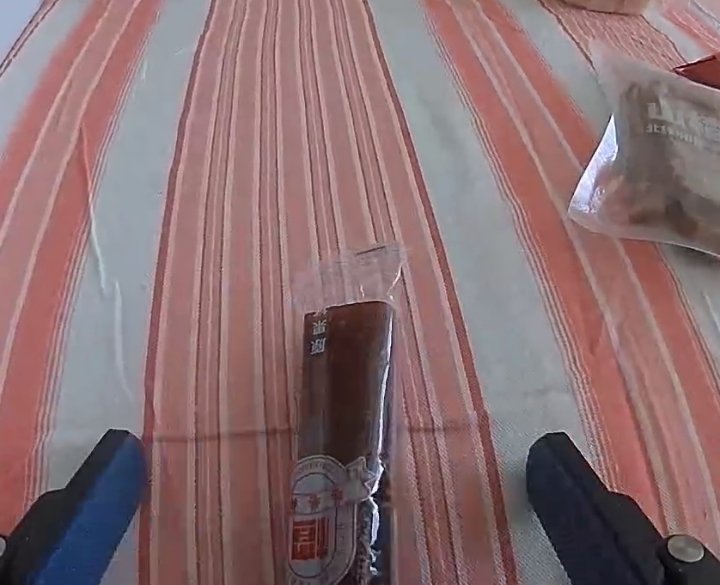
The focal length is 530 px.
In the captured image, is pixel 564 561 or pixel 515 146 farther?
pixel 515 146

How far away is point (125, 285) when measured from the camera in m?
0.139

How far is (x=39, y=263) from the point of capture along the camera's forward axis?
14.2cm

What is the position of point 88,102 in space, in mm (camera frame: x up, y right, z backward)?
(79, -112, -188)

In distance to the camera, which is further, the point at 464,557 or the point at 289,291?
the point at 289,291

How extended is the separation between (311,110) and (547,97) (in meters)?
0.102

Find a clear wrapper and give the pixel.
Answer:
(344,517)

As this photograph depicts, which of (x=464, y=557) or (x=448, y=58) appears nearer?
(x=464, y=557)

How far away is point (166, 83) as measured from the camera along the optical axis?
19.6 centimetres

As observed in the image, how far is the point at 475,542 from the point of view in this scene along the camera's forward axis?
0.107 meters

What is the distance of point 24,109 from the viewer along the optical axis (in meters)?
0.187

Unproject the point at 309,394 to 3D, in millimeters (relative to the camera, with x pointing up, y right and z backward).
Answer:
(-22, -11, -113)

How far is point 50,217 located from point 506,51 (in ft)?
0.681

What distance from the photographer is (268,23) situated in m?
0.228

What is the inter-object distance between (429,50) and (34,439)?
8.47 inches

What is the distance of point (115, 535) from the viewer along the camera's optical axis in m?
0.090

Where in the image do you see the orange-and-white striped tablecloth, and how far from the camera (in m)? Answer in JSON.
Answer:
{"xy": [241, 66], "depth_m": 0.205}

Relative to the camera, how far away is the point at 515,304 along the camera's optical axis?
0.144 meters

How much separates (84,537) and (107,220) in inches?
4.16
